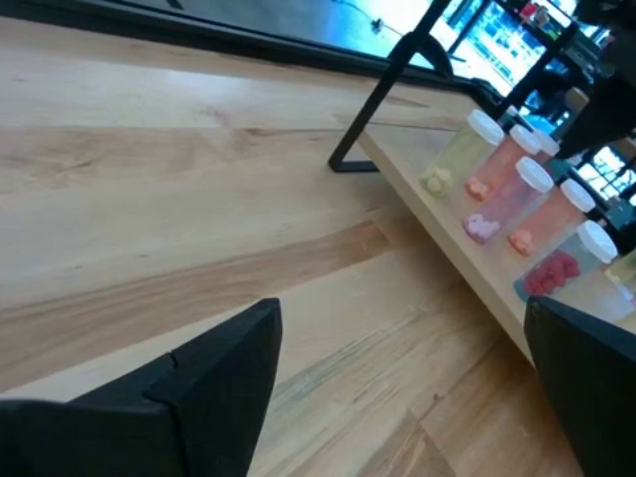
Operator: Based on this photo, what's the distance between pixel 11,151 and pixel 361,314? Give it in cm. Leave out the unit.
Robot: 19.3
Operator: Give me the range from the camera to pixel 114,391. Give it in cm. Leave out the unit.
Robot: 6.5
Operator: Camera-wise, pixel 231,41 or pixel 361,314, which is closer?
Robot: pixel 361,314
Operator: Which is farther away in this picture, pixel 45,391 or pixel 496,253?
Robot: pixel 496,253
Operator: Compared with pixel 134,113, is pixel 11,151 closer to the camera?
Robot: yes
